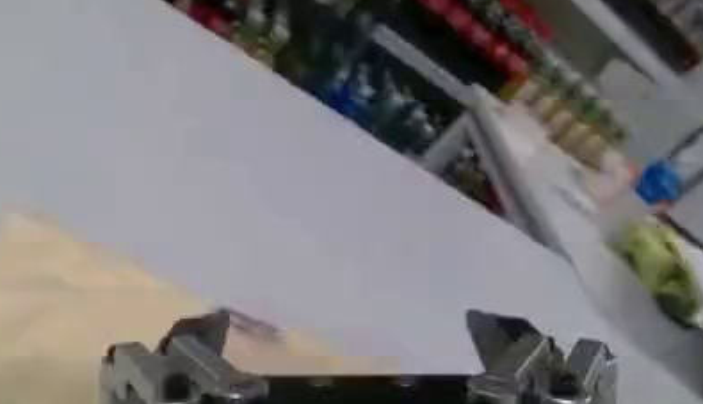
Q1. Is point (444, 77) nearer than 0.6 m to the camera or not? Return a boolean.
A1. False

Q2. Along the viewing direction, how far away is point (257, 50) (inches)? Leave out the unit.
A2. 54.0

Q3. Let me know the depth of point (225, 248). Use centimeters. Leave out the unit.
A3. 36.4

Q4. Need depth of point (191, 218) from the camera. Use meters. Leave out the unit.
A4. 0.359

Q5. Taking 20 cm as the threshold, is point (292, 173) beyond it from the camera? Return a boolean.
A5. True

